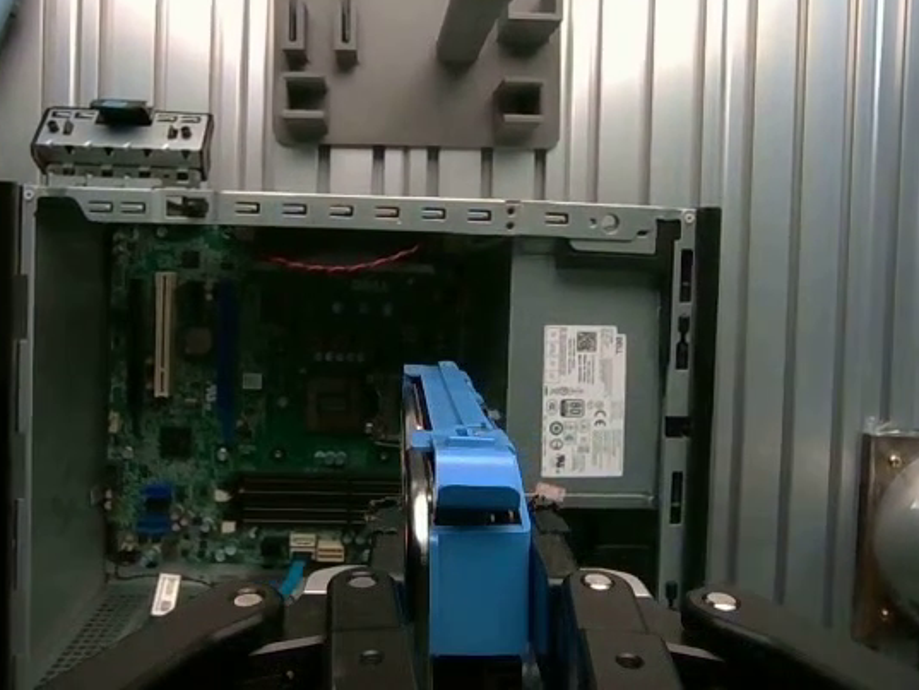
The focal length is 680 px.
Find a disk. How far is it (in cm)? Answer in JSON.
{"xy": [468, 536], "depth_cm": 13.8}
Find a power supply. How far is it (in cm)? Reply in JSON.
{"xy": [584, 398], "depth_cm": 34.5}
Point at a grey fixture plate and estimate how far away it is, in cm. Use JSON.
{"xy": [423, 21], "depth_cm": 48.9}
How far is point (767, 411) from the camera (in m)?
0.515
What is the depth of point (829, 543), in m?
0.520
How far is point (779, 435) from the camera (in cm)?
51.6
